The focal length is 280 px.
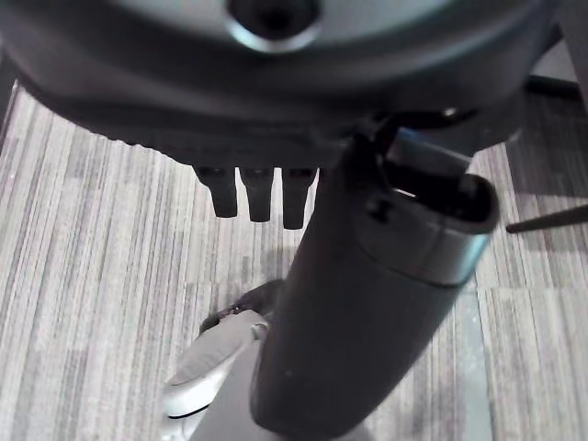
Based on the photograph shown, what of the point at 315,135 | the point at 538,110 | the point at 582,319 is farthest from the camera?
the point at 538,110

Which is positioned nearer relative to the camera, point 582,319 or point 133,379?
point 133,379

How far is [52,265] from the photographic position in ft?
1.835

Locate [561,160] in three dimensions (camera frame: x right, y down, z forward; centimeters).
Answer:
(76.5, -19.3, 77.7)

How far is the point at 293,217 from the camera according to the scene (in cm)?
16.0

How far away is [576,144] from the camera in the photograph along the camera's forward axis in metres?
0.798

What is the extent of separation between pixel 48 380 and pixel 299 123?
726mm

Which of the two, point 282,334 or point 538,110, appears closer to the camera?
point 282,334

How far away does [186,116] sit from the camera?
0.171 feet

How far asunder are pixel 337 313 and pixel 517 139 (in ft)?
3.209

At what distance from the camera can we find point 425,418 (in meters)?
0.572

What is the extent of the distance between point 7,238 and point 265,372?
29.38 inches

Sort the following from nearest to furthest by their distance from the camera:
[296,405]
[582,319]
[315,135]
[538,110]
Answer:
1. [315,135]
2. [296,405]
3. [582,319]
4. [538,110]

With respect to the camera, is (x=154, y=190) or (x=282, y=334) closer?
(x=282, y=334)

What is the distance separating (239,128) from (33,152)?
796mm

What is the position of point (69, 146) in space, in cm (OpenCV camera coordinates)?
(-49.9, -18.2, 61.3)

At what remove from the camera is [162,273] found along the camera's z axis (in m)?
0.580

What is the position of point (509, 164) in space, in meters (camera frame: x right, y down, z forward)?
(0.587, -0.172, 0.748)

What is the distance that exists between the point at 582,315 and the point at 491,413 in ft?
1.182

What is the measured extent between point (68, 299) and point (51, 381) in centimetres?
15.4

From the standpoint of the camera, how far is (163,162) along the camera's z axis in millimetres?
629

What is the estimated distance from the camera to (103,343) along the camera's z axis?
1.772 feet

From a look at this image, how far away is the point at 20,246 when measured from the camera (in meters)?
0.560
